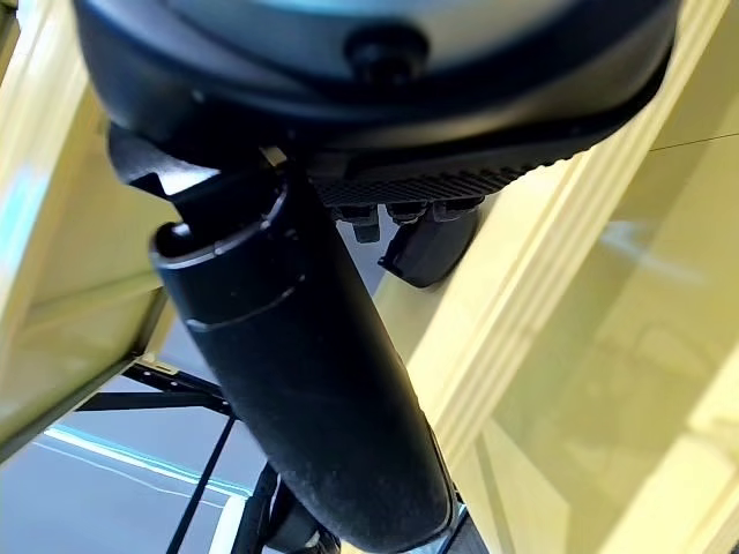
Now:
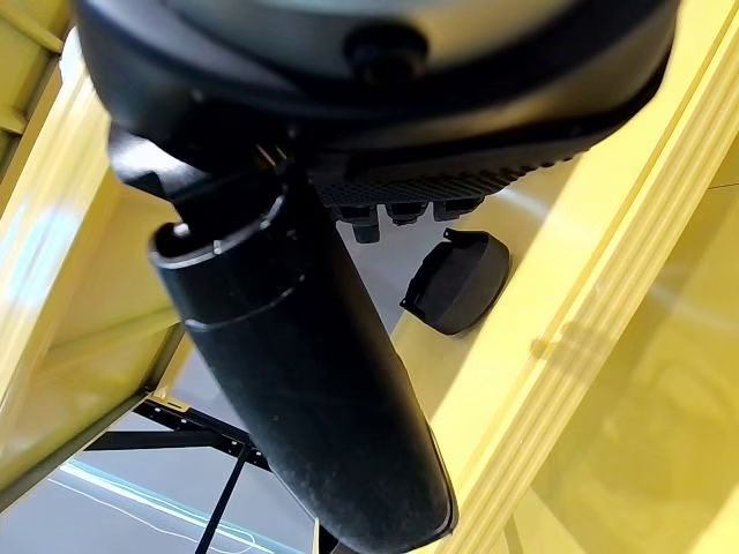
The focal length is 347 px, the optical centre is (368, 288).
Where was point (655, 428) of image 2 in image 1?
[614, 373]
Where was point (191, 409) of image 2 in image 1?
[180, 372]
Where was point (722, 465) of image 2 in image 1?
[673, 404]
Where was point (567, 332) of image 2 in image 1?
[524, 279]
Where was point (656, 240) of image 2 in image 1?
[609, 190]
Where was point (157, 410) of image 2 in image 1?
[146, 373]
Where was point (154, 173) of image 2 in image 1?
on the gripper
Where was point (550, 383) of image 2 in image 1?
[507, 326]
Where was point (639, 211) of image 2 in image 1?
[593, 162]
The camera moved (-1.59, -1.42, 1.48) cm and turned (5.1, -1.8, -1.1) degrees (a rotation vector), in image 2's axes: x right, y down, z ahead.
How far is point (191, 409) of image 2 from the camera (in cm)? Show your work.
In image 1: (180, 372)
Lens distortion: small
With the camera's turn undone = (180, 372) rotated by (-5.1, 1.8, 1.1) degrees = (187, 400)
Parallax in y = 400 - 409 = -9 px, too small to triangulate
Estimated depth ~ 72.2 cm
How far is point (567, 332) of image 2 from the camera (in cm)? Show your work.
In image 1: (524, 279)
Lens distortion: small
With the camera's turn undone = (524, 279) rotated by (-5.1, 1.8, 1.1) degrees = (537, 313)
Parallax in x = 537 - 567 = -30 px
Pixels from centre = 537 - 368 = 169 px
Depth = (focal length * move right - pixels from centre * move ahead) / parallax = (347 * (-1.59) - 169 * 1.48) / (-30) = (-551.73 - 250.12) / (-30) = -801.85 / (-30) = 26.7 cm
